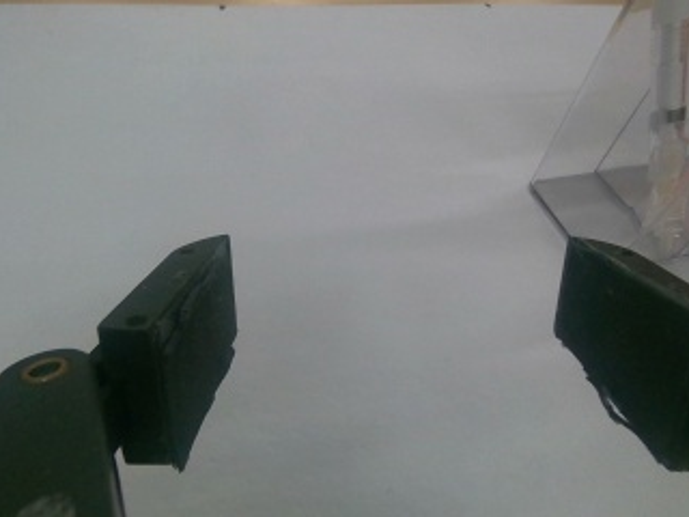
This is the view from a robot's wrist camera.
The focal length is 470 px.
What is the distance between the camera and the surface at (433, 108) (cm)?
26.8
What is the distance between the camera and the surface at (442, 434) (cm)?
14.9
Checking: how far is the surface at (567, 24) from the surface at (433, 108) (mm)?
187
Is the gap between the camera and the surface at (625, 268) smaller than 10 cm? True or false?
True
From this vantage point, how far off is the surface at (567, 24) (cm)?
36.6
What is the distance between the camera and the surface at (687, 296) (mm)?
72
